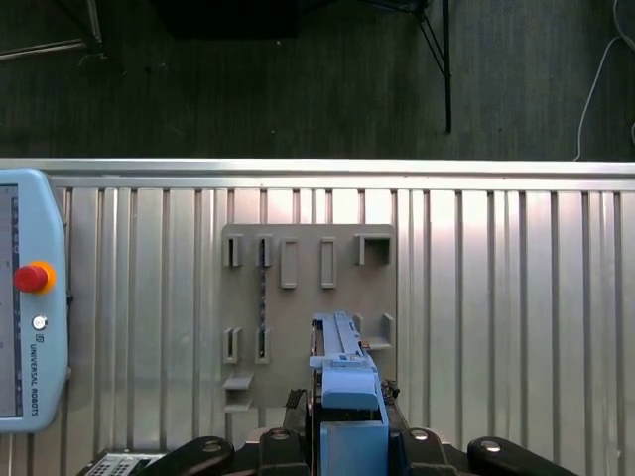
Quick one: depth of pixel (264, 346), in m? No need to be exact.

0.44 metres.

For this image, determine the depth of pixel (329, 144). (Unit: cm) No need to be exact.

129 centimetres.

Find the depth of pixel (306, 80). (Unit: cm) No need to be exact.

130 centimetres.

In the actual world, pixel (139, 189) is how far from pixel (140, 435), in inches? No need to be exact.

12 inches.

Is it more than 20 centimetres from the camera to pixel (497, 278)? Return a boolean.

True

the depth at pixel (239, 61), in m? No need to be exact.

1.30 metres.

